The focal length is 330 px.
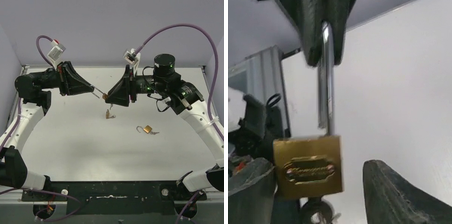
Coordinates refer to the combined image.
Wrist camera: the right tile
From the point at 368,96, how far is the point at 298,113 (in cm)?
15.5

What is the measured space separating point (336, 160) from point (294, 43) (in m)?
0.71

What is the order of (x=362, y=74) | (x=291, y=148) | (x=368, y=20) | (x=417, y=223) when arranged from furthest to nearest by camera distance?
(x=368, y=20) > (x=362, y=74) > (x=291, y=148) > (x=417, y=223)

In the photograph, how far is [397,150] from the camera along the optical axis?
56.8 centimetres

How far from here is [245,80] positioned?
0.80 m

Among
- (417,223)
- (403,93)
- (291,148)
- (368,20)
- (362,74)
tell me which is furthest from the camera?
(368,20)

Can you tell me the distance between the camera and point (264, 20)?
75.3cm

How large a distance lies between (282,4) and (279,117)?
0.51 m

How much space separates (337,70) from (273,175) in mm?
580

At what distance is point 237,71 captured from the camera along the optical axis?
824 millimetres

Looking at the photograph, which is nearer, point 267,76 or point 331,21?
point 331,21

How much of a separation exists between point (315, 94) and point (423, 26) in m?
0.26

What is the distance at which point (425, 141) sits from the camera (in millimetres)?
559

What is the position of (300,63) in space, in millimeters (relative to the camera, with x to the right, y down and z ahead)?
(-93, -112, 762)

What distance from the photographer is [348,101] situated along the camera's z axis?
2.157ft

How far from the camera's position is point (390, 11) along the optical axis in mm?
743

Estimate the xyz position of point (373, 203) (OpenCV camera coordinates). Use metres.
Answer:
(0.012, 0.034, 0.120)

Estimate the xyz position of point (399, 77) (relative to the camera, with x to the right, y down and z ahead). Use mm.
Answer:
(115, -67, 644)

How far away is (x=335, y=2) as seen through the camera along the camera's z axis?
0.15 meters

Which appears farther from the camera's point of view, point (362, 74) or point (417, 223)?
point (362, 74)

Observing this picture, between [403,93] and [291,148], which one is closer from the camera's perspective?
[291,148]

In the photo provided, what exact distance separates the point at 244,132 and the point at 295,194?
419 mm

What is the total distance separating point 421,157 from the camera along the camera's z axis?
0.55 metres
